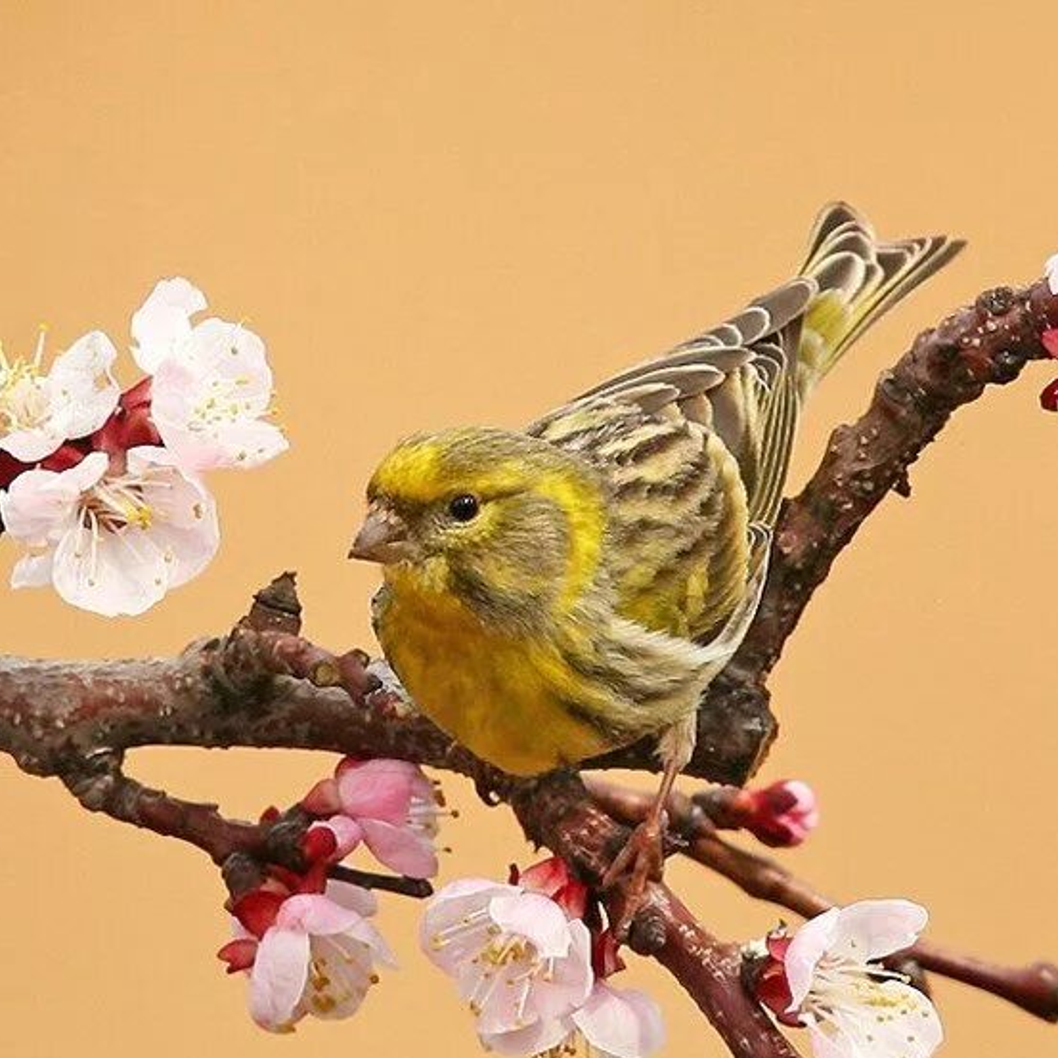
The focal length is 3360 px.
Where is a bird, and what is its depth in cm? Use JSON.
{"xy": [615, 534], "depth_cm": 54.4}
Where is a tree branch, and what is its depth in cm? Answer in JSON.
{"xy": [808, 902], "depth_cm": 51.3}
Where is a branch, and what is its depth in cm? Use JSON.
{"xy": [724, 1011], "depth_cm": 46.0}
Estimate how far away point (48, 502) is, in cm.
47.8
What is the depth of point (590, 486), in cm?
53.8
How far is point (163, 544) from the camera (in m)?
0.487
